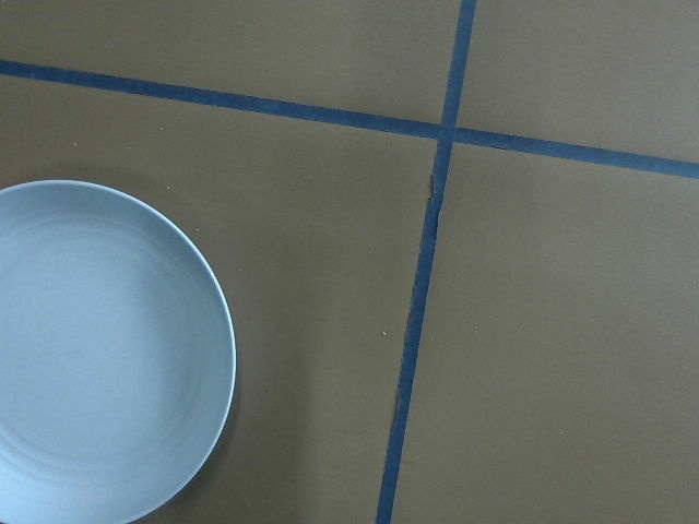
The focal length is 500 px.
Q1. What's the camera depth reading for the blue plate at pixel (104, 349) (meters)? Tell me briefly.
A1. It's about 0.338 metres away.

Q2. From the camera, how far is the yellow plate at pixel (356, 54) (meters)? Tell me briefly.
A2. I can't answer that: there isn't a yellow plate in the photo.

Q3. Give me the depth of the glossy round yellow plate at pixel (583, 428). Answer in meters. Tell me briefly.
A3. I don't see any glossy round yellow plate in this image.

